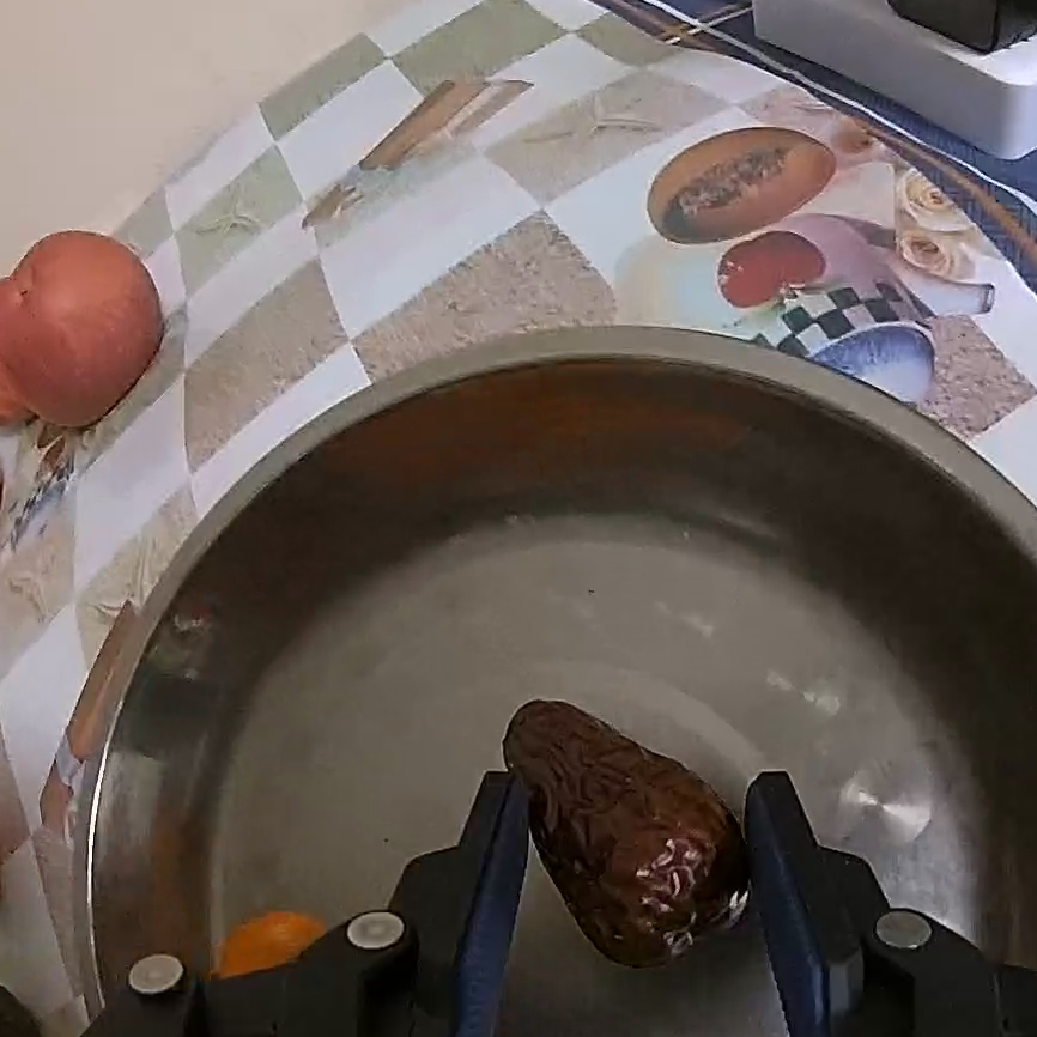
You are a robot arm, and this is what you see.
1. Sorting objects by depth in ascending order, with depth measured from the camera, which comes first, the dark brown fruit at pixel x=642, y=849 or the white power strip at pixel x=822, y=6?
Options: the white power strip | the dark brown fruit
the dark brown fruit
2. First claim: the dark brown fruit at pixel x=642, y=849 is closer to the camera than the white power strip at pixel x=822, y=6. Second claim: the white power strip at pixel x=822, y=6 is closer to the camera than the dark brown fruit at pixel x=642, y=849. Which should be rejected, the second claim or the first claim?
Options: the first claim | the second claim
the second claim
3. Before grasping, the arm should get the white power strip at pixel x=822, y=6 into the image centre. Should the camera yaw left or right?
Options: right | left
right
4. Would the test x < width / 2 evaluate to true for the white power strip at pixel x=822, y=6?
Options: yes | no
no
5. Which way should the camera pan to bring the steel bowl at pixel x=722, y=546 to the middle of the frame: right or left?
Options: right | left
right
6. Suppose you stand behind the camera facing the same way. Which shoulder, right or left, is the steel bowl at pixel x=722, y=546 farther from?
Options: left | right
left
